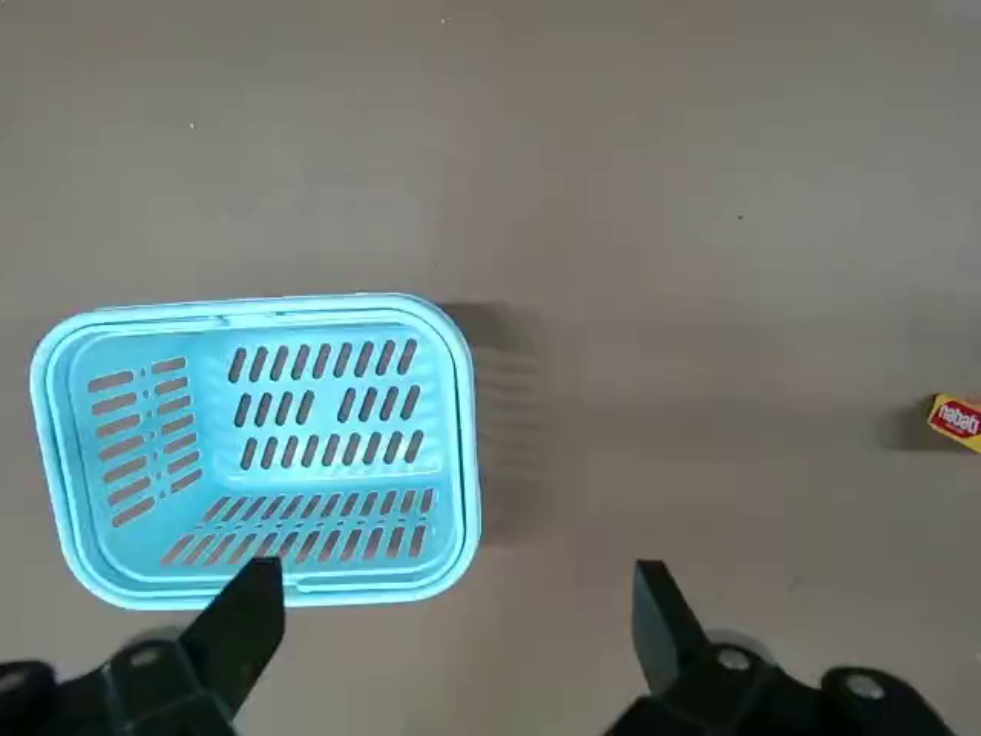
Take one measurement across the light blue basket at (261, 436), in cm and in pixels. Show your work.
Physical size ≈ 32.7 cm
Edge pixels: (43, 462), (481, 444)
Size in pixels = sqrt((481 - 43)^2 + (462 - 444)^2) = 438 px
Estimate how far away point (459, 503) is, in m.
0.445
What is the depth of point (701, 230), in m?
0.578
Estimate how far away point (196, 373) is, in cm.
59.6
